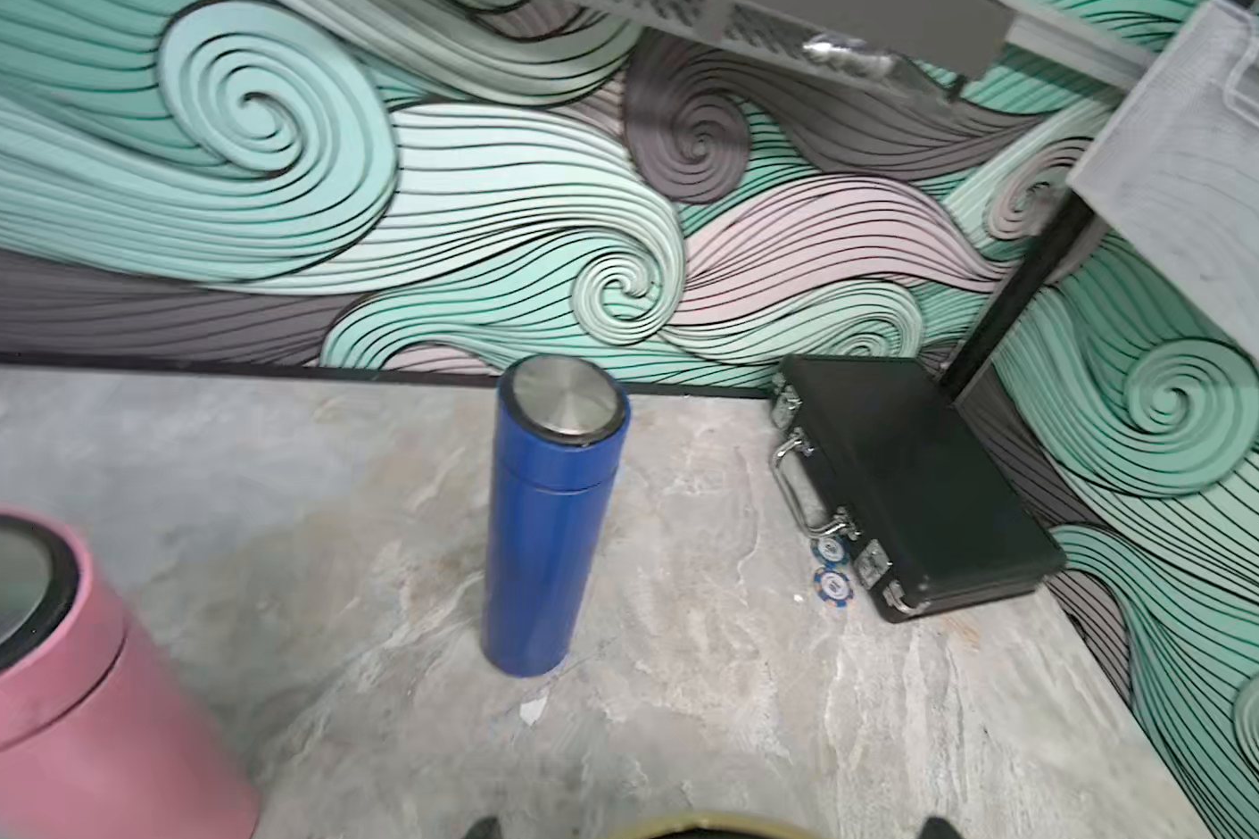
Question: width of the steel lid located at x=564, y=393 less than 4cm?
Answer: no

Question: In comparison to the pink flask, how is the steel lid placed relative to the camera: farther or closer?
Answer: farther

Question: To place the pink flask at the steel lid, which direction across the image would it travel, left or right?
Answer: right

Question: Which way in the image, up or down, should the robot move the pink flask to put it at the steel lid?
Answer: up

